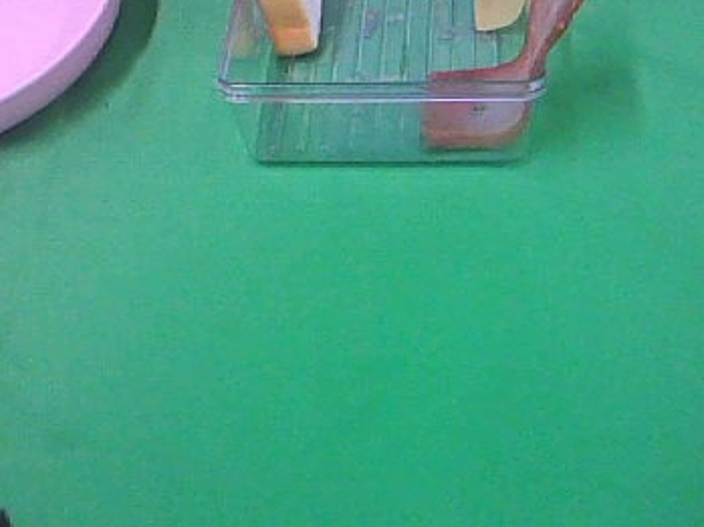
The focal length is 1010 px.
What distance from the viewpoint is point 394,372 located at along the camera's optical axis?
37.3 centimetres

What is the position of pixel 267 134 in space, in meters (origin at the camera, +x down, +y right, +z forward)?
(-0.054, -0.036, 0.428)

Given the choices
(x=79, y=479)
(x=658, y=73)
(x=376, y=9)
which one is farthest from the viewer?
(x=376, y=9)

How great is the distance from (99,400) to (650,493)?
20.1 centimetres

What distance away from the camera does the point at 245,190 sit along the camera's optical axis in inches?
17.05

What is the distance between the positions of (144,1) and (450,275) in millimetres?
229

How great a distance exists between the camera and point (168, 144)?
1.487 ft

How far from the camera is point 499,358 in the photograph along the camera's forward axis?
37.2cm

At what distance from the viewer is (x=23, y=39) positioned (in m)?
0.49

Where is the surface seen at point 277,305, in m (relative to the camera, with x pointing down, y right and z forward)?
(0.017, -0.029, 0.396)

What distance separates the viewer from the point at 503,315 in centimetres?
38.4

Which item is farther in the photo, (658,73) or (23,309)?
(658,73)

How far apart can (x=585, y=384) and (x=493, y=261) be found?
64 millimetres

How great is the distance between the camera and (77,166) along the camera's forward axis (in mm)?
450

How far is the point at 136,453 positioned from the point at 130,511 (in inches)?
0.89

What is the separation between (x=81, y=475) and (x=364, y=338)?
11.4cm

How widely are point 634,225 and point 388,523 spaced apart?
0.16 metres

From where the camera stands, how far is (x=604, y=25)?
18.64 inches

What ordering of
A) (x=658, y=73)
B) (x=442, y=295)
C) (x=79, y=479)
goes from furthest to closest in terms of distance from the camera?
(x=658, y=73)
(x=442, y=295)
(x=79, y=479)

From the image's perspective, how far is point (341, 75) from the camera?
1.529 feet

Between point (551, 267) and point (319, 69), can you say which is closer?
point (551, 267)

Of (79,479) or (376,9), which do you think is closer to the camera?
(79,479)

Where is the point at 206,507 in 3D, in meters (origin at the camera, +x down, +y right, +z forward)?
(0.085, -0.051, 0.348)
